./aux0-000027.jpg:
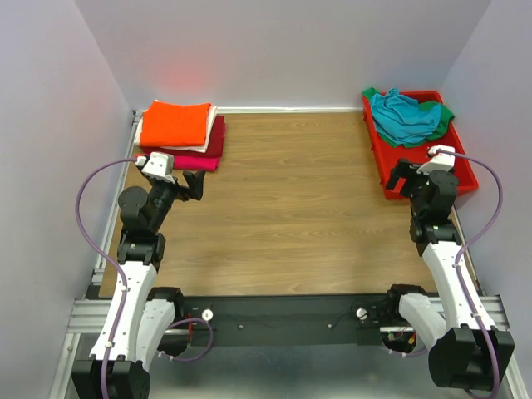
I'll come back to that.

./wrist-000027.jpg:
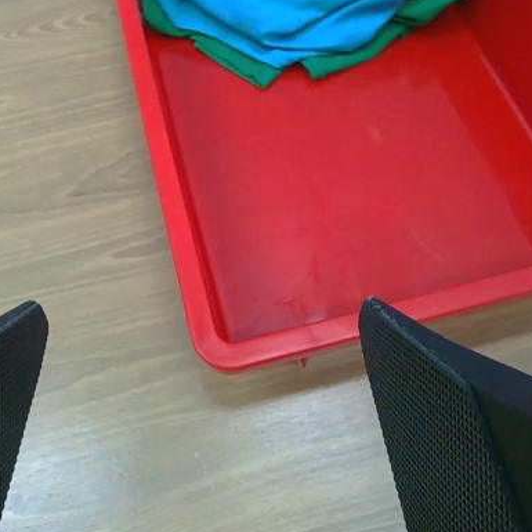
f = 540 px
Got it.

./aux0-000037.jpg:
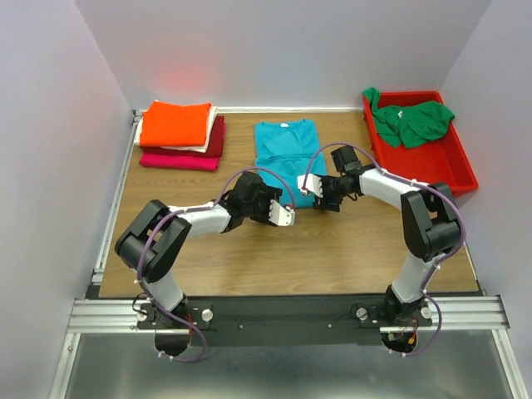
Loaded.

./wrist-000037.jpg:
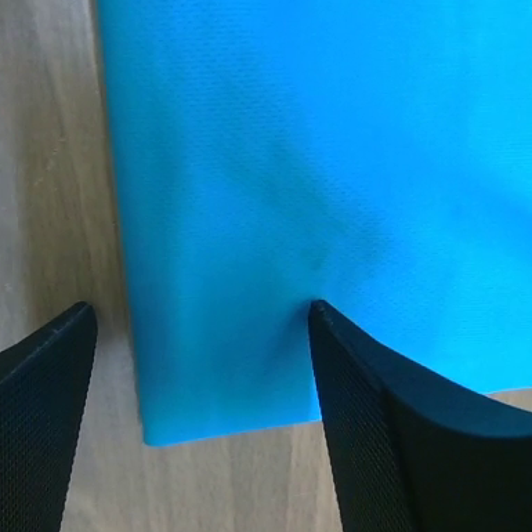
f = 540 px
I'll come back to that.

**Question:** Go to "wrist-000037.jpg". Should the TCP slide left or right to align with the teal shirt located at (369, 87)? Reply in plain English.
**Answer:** Relative to my fingers, the teal shirt located at (369, 87) is on my right.

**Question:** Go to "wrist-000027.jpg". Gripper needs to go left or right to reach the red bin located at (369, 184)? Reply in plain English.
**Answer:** With respect to the fingers, the red bin located at (369, 184) is located on the right.

